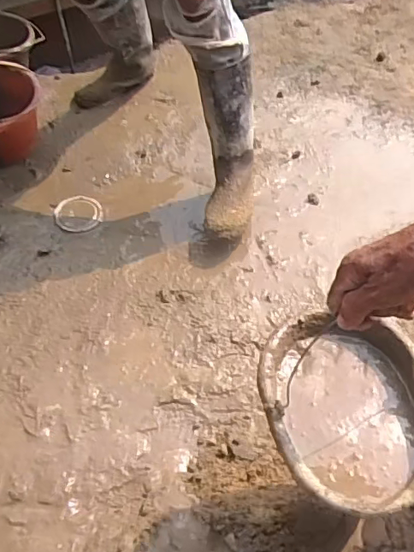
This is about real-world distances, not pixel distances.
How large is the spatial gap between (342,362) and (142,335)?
1.636ft

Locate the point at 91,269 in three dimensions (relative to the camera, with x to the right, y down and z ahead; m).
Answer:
(-0.255, -0.015, 1.199)

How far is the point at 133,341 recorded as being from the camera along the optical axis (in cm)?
108.5

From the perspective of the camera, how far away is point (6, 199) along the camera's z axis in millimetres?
1328

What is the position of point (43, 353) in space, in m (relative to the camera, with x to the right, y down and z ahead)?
(-0.323, 0.152, 1.070)

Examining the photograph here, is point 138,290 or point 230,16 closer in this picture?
point 230,16

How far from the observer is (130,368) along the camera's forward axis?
1053 mm

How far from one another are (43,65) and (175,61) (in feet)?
1.421

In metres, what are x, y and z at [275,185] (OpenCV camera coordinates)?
(0.173, -0.230, 1.360)

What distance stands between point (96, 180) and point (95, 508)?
78.4 cm

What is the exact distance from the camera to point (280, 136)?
1473mm

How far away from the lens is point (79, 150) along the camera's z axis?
141.2 centimetres

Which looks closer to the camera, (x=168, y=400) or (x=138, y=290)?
(x=168, y=400)

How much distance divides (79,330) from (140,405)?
0.669ft

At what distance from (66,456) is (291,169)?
0.877 m

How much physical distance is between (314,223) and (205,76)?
17.35 inches

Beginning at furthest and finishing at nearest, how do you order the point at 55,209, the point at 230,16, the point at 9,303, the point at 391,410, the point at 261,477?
the point at 55,209, the point at 9,303, the point at 230,16, the point at 261,477, the point at 391,410

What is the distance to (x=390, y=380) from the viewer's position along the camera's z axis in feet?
2.224

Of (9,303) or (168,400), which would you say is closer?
(168,400)

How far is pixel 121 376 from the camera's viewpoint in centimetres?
104.5

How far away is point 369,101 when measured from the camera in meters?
1.576

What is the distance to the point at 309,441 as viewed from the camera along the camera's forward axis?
0.627 metres

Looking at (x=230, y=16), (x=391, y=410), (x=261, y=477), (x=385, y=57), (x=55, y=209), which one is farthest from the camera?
(x=385, y=57)
